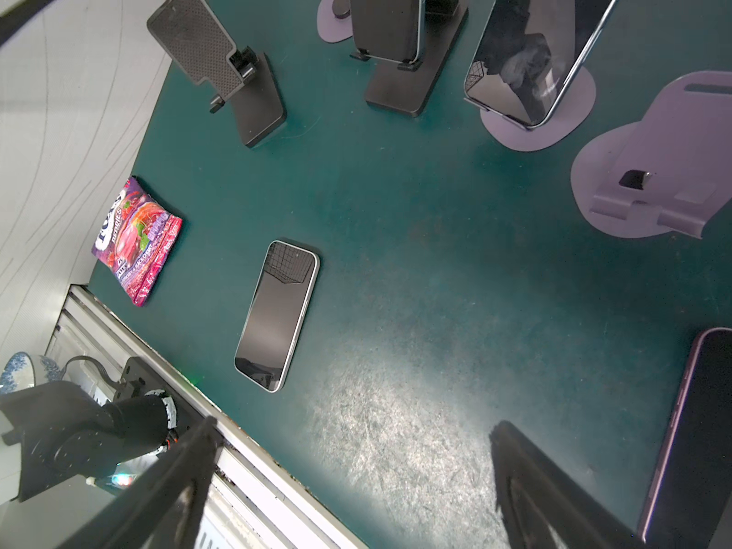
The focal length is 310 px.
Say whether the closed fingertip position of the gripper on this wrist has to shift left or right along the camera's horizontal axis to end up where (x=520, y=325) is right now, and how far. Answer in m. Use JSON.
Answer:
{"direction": "right", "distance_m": 0.129}

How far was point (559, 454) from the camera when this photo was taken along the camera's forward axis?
9.26 inches

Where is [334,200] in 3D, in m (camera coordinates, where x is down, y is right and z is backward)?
(-0.077, -0.035, -0.338)

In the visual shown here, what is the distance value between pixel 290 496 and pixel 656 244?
1.227 ft

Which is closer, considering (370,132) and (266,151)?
(370,132)

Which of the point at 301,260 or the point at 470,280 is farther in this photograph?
the point at 301,260

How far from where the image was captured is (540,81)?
0.211 metres

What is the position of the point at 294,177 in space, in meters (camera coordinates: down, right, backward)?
(-0.110, -0.086, -0.364)

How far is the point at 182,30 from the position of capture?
0.313 meters

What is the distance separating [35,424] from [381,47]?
431 mm

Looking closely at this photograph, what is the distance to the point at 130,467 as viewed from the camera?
0.373 metres

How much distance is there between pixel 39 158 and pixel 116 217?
0.437 feet

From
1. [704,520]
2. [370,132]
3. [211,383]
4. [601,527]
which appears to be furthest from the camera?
[211,383]

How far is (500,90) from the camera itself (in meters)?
0.229

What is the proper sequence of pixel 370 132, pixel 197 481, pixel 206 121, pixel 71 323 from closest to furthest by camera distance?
pixel 197 481, pixel 370 132, pixel 206 121, pixel 71 323

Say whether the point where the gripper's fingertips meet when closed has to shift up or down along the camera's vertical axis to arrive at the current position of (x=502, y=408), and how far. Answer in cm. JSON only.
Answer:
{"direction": "down", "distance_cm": 5.1}

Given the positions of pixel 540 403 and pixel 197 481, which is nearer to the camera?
pixel 197 481

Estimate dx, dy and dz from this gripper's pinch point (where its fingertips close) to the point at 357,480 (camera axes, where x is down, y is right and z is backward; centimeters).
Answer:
(12.9, -0.3, -19.3)

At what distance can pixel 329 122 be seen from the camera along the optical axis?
0.355 meters

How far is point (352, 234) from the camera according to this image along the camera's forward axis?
1.065 feet

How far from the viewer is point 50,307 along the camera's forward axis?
507mm

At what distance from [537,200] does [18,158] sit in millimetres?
660

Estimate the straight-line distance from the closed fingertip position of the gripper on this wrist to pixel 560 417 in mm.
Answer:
211

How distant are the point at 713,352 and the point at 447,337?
16.4 centimetres

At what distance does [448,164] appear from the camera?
29.5 cm

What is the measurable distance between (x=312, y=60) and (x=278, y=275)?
0.257 m

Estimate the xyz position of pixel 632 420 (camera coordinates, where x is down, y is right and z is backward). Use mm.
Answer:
(94, 182, -223)
